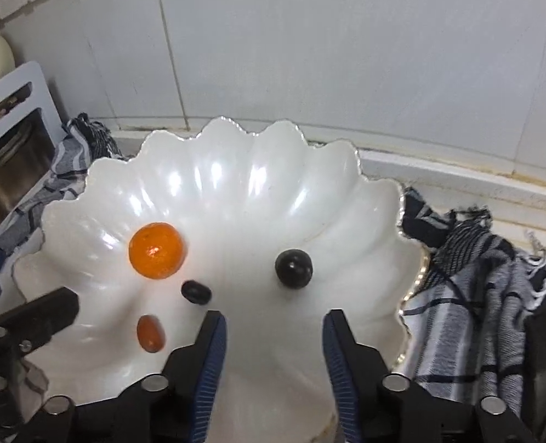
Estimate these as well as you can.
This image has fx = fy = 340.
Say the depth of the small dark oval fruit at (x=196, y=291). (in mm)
about 240 millimetres
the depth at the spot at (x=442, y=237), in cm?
about 25.1 centimetres
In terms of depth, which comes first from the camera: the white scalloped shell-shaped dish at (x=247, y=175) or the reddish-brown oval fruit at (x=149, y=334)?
the reddish-brown oval fruit
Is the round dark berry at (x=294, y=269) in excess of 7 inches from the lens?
yes
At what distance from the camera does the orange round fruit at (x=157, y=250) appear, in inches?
about 9.5 inches
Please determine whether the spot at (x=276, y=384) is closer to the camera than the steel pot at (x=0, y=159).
yes
